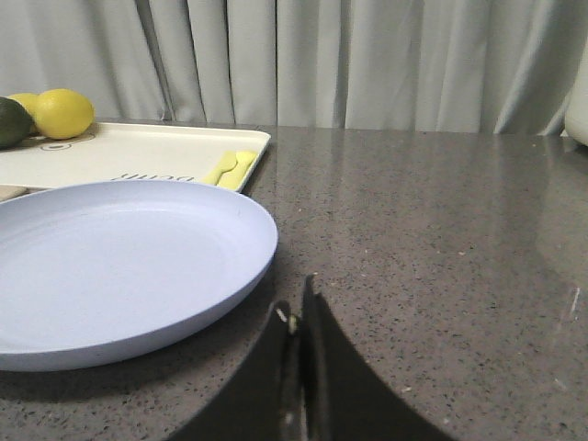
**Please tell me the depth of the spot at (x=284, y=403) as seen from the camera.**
~7.0cm

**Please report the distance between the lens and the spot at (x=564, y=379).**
~23.0cm

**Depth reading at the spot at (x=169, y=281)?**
~30.2cm

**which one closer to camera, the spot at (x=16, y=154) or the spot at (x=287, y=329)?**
The spot at (x=287, y=329)

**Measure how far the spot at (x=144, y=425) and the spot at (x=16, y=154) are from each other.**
~48.3cm

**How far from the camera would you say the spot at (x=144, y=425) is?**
~20.0cm

